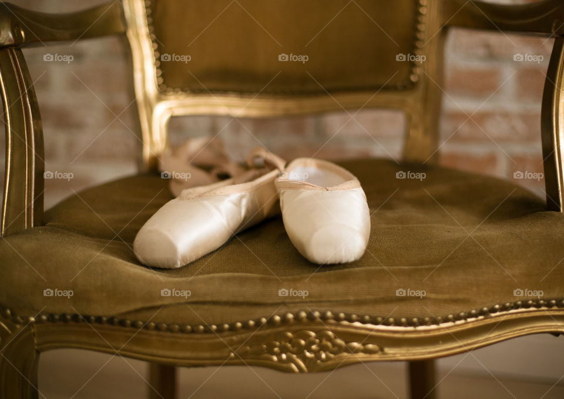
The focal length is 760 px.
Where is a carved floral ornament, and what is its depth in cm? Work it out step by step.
Position in the image: (304, 348)
Opposite edges: (235, 352), (379, 347)
Size in pixels = sqrt((379 - 235)^2 + (352 - 347)^2) = 144 px
Physical size: about 15.0 cm
Distance = focal length * physical size / size in pixels = 760 * 15.0 / 144 = 79.2 cm
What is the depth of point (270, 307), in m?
0.777
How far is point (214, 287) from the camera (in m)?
0.781
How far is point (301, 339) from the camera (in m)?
0.787
